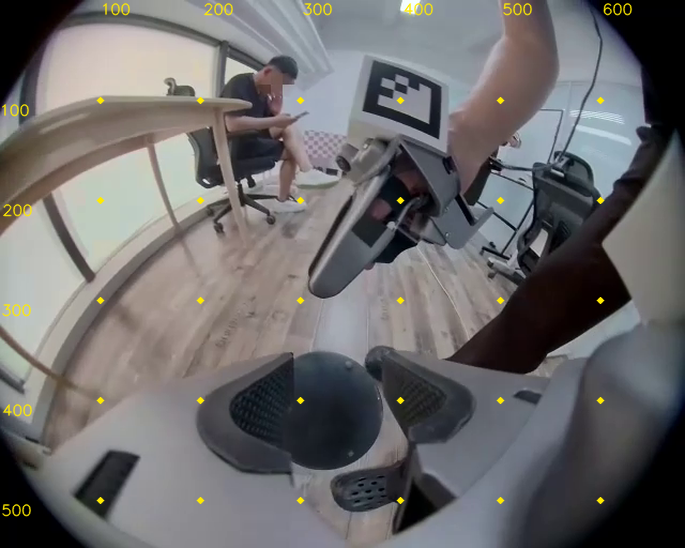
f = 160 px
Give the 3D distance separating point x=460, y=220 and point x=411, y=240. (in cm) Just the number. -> 5.2
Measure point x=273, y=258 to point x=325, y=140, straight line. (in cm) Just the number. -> 228.6
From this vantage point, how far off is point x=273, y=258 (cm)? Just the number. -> 84.8
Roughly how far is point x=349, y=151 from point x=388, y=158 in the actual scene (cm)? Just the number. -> 5.5
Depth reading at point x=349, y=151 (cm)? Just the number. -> 13.2
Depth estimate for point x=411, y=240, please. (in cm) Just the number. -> 15.9
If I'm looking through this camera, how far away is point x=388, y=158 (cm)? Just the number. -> 9.8
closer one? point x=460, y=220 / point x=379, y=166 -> point x=379, y=166
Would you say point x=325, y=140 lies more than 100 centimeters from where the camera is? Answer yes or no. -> yes
